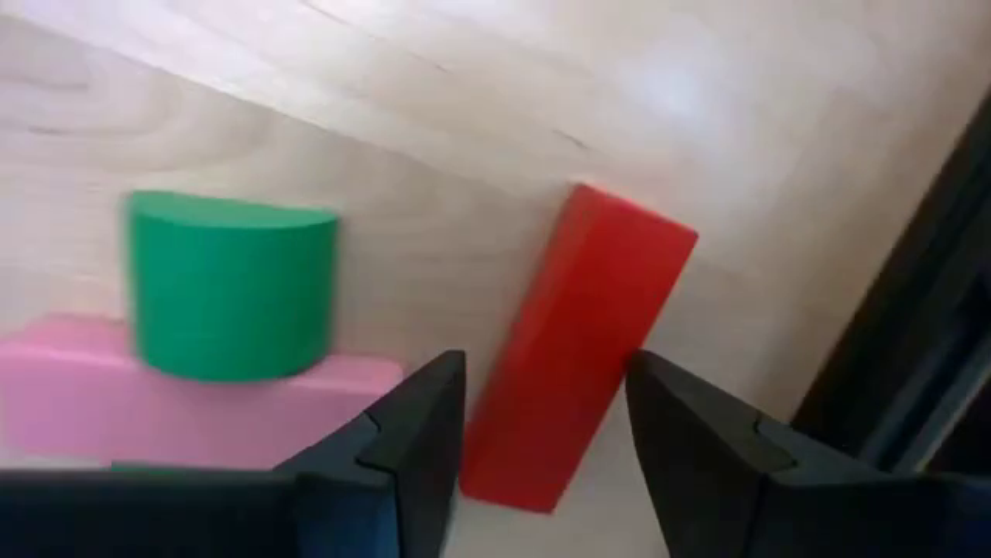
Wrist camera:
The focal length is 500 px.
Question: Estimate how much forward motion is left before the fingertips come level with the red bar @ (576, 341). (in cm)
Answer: 0.5

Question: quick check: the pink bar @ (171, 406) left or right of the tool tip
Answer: left

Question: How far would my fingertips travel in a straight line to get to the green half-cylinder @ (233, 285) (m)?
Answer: 0.066

